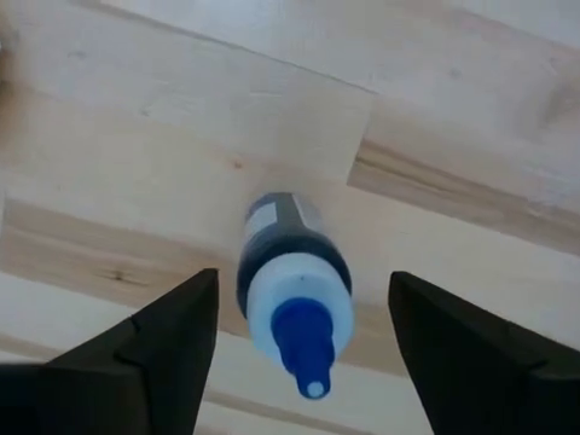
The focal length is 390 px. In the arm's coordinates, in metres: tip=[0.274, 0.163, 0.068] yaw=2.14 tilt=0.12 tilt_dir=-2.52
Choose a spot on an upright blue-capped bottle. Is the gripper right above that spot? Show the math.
Upright blue-capped bottle: pixel (291, 284)
Going straight down, the gripper lands at: (307, 286)
Gap right in the picture ≈ -0.005 m
Gap up in the picture ≈ 0.005 m
Picture right, in the arm's axes = (cos(yaw), sin(yaw)) = (cos(2.14), sin(2.14)) = (-0.539, 0.842)
Picture up, in the arm's axes = (-sin(yaw), cos(yaw)) = (-0.842, -0.539)
Move = gap right · picture right + gap up · picture up = -0.005 · (-0.539, 0.842) + 0.005 · (-0.842, -0.539) = (-0.002, -0.007) m
New position = tip + move = (0.274, 0.163) + (-0.002, -0.007) = (0.272, 0.156) m
Length of the move = √((-0.002)² + (-0.007)²) = 0.007 m
Lined up (within 0.02 m)? 0.007 < 0.02, so yes
